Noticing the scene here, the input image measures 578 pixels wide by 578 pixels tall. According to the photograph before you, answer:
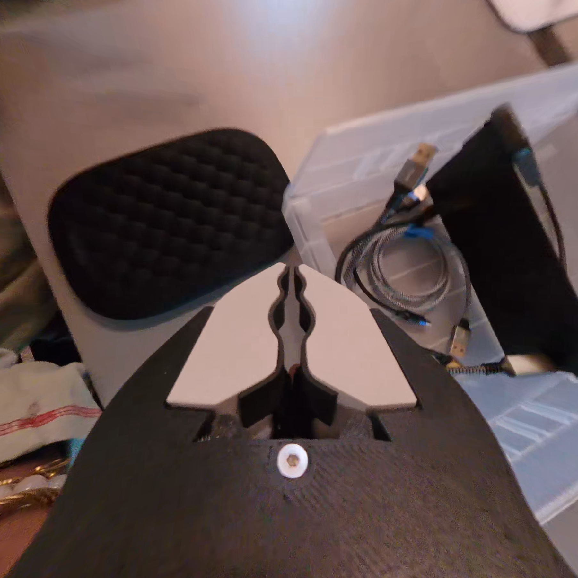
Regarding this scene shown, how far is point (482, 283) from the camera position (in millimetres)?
227

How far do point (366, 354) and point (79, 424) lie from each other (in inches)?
8.39

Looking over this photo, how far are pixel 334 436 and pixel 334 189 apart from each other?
185mm

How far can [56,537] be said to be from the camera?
0.045 m

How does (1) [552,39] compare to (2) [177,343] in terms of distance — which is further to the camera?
(1) [552,39]

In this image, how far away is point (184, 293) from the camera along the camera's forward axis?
7.67 inches

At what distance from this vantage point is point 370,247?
231mm

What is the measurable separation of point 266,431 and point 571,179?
1.347ft

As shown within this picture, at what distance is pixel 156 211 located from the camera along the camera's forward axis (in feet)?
0.643

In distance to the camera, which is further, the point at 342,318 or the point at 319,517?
the point at 342,318

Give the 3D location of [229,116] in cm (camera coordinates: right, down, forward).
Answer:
(-5.5, -15.9, 23.5)

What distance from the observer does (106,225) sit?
190 mm

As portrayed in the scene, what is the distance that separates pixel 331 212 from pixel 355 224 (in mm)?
28

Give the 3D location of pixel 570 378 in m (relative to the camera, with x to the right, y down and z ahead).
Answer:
(0.202, 0.064, 0.186)

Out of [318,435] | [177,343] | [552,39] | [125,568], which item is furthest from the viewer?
[552,39]

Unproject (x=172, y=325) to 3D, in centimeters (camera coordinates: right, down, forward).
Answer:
(-9.1, 2.8, 20.4)

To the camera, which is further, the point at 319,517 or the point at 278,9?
the point at 278,9

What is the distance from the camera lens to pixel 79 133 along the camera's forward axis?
21.4 cm

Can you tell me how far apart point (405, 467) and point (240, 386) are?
0.133ft

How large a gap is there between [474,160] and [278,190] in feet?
0.502

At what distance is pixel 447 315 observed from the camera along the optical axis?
23.6 centimetres

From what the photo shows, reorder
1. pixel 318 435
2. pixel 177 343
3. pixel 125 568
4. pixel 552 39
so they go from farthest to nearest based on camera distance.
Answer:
pixel 552 39 → pixel 318 435 → pixel 177 343 → pixel 125 568

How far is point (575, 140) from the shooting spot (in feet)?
0.948
